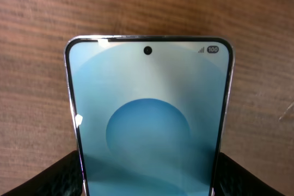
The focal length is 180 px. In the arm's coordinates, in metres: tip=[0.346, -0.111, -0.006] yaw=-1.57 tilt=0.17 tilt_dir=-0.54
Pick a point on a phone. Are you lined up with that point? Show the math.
Phone: pixel (149, 120)
Where the gripper would land: (147, 161)
Offset right in the picture ≈ 0.000 m
Offset up in the picture ≈ 0.028 m
Picture right, in the arm's axes = (cos(yaw), sin(yaw)) = (cos(-1.57), sin(-1.57)) = (0.001, -1.000)
Picture up, in the arm's axes = (-sin(yaw), cos(yaw)) = (1.000, 0.001)
Move = offset right · picture right + offset up · picture up = 0.000 · (0.001, -1.000) + 0.028 · (1.000, 0.001) = (0.028, 0.000) m
New position = tip + move = (0.346, -0.111) + (0.028, 0.000) = (0.374, -0.111) m
Distance to move = √(0.028² + 0.000²) = 0.028 m
Lined up (within 0.02 m)? 0.028 ≥ 0.02, so no
